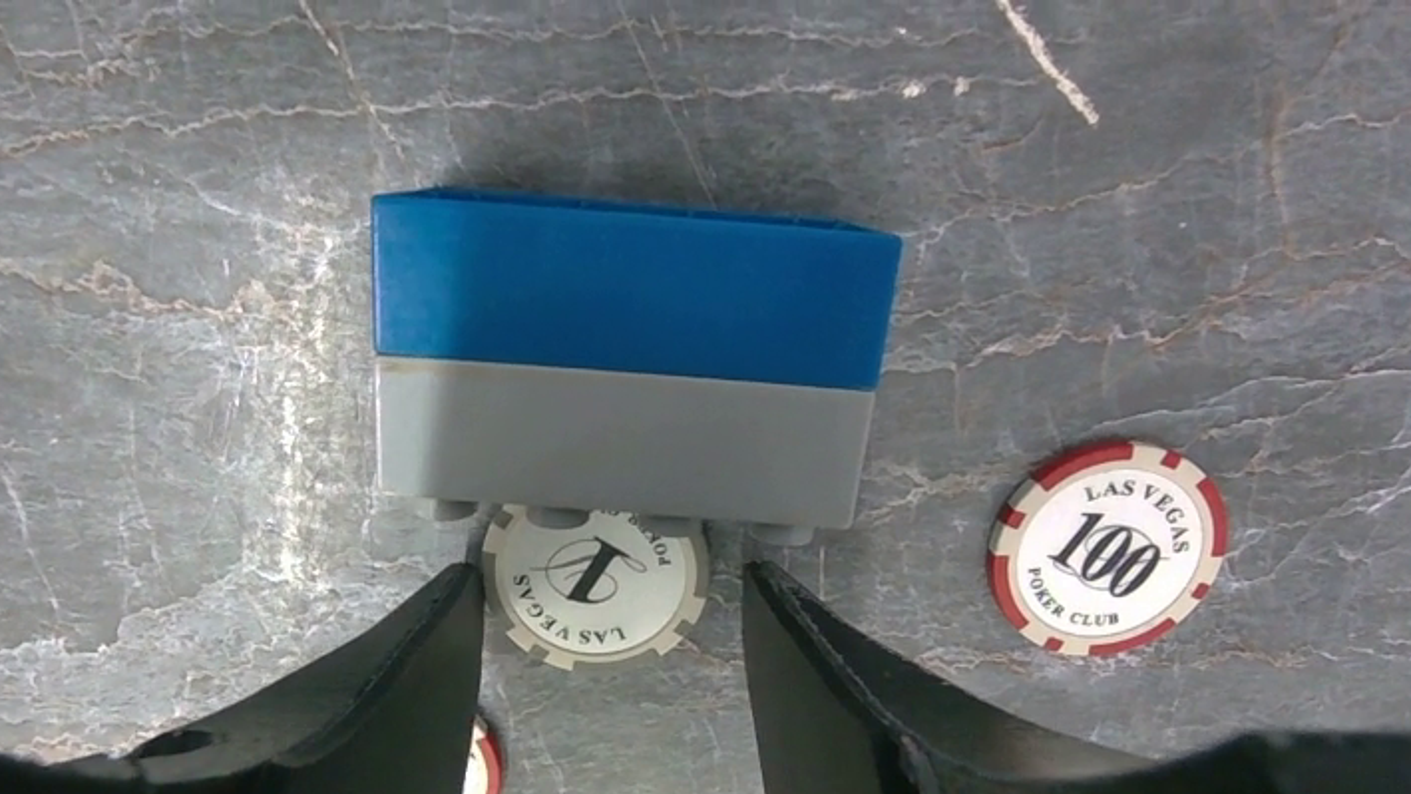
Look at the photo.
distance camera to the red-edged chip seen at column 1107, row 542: 14.8 cm
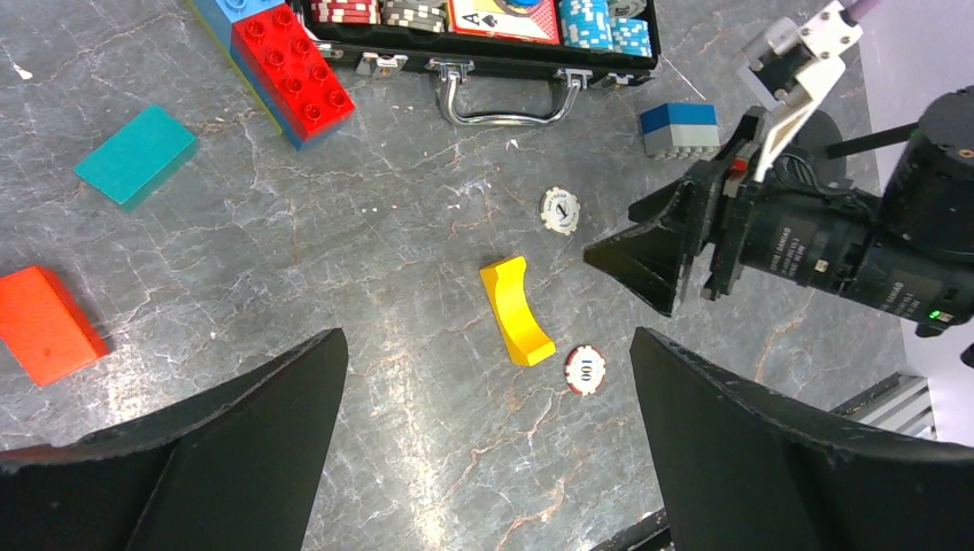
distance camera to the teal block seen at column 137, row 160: 24.6 cm
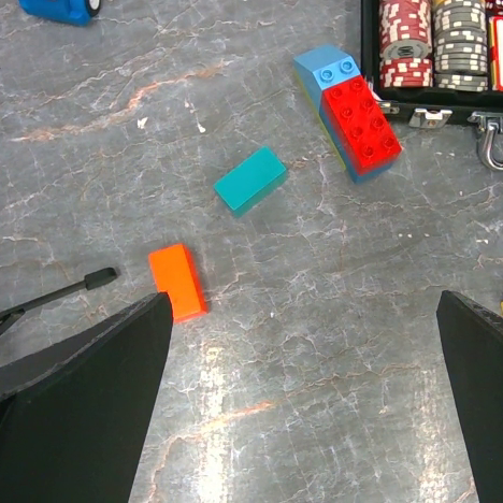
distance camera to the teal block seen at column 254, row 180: 34.1 cm
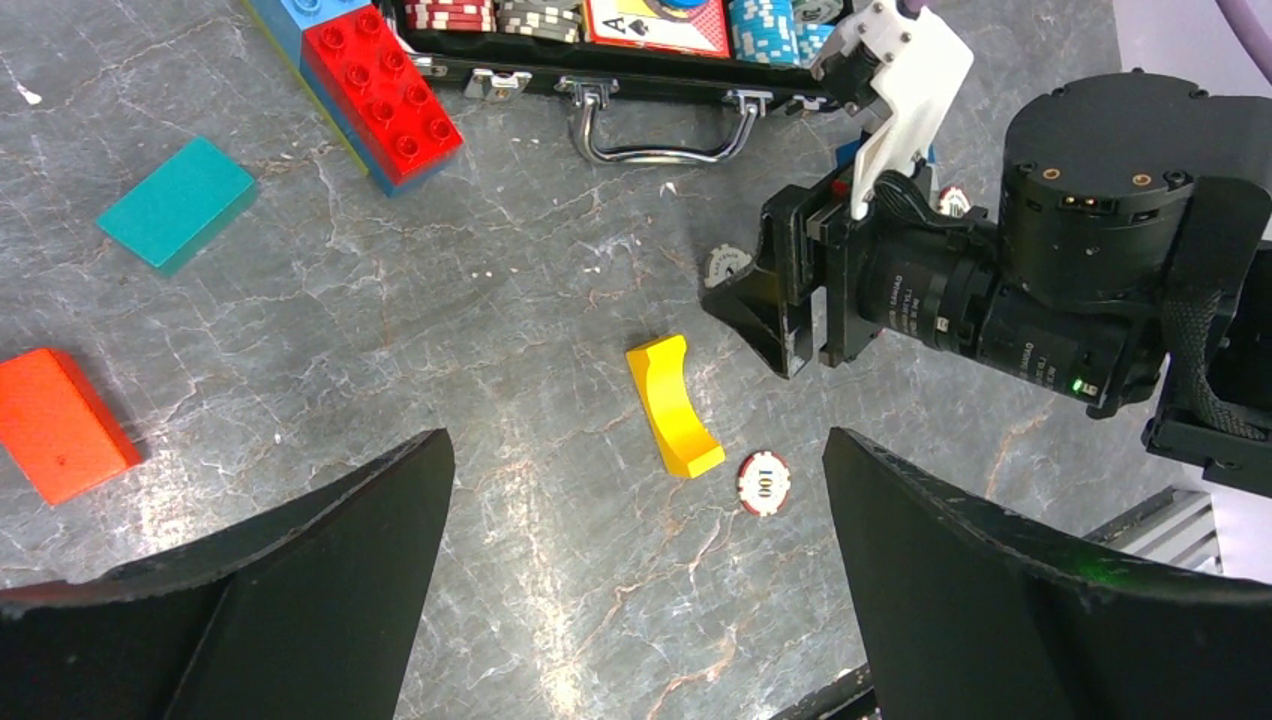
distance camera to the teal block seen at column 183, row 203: 24.7 cm
